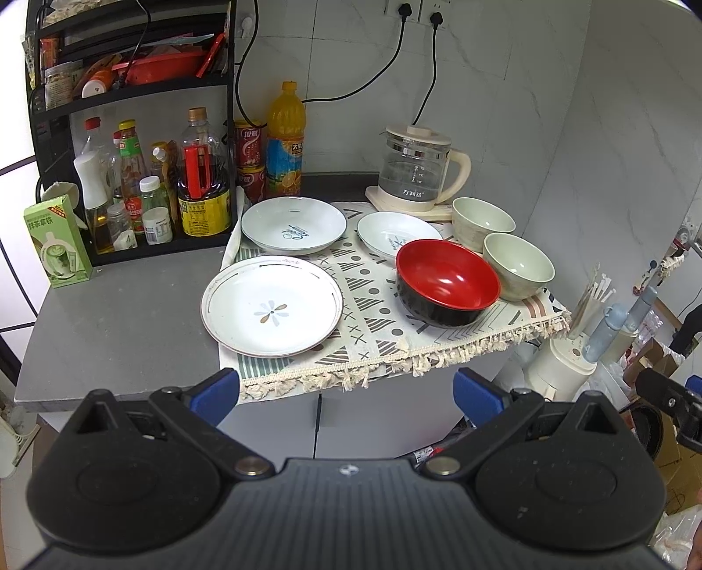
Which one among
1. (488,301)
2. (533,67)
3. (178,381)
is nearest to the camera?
(178,381)

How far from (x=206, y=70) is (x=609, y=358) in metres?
1.551

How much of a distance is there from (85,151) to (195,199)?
29.3 cm

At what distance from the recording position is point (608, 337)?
72.5 cm

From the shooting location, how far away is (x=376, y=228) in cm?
65.9

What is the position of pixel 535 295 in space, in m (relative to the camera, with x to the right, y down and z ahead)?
(0.382, 0.006, 0.584)

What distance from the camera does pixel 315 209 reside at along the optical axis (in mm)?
668

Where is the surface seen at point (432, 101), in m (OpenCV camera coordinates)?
(0.227, -0.504, 0.737)

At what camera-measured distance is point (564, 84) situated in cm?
78.7

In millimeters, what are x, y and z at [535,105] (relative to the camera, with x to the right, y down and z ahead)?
(627, -624, 824)

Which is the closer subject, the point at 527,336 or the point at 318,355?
the point at 318,355

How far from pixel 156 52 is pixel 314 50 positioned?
1.118ft

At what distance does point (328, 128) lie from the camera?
70.9 centimetres

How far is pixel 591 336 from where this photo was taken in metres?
0.787

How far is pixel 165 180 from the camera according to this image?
19.82 inches

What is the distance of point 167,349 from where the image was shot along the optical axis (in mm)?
399

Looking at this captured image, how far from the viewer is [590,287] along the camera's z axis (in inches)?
30.32

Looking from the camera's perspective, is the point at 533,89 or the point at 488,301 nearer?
the point at 488,301

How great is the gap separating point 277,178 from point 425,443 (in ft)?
2.921

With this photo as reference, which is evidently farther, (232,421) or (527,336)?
(527,336)

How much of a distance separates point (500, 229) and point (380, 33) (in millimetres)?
538

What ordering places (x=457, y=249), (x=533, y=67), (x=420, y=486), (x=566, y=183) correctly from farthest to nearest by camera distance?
(x=566, y=183)
(x=533, y=67)
(x=457, y=249)
(x=420, y=486)

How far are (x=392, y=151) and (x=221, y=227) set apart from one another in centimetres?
38.9
